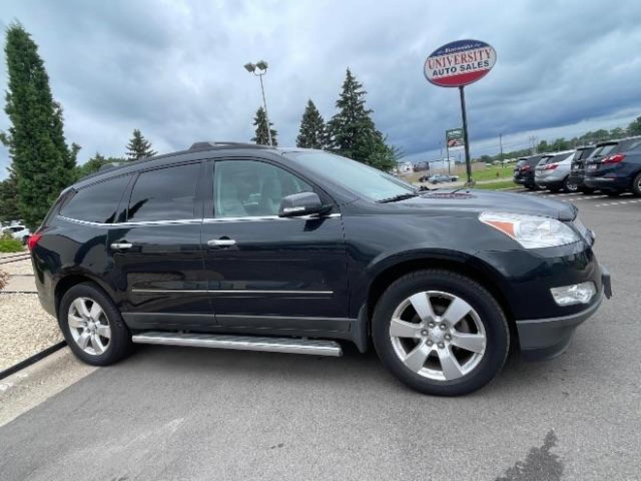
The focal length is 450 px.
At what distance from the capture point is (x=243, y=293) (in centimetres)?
332

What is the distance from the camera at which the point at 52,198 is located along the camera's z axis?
68.5 feet

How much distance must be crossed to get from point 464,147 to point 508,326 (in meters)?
21.8

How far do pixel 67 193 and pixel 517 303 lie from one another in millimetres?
4064

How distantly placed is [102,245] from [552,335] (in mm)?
3463

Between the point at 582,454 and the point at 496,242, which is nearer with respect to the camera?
the point at 582,454

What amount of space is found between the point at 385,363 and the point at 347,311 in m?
0.42

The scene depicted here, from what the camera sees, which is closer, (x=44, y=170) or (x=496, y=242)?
(x=496, y=242)

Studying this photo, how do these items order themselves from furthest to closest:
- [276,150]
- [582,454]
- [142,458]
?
[276,150]
[142,458]
[582,454]

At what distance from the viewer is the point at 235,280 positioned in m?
3.33

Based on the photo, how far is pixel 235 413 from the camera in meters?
3.02

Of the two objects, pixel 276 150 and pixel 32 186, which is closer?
pixel 276 150

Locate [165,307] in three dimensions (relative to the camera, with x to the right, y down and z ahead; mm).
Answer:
(-1257, 543, 3684)

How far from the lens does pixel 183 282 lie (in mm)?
3535

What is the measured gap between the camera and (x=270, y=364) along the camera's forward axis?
3.72 m

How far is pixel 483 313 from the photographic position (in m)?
2.74

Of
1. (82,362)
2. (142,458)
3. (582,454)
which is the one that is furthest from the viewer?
(82,362)

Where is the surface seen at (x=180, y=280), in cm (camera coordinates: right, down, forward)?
(-110, 31, 355)

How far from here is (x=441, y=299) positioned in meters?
2.88

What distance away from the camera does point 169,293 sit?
11.9ft

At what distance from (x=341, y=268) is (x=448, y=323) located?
29.9 inches

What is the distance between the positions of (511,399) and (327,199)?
171 cm

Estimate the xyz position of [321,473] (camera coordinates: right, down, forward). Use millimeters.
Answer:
(6, 1192, 2326)
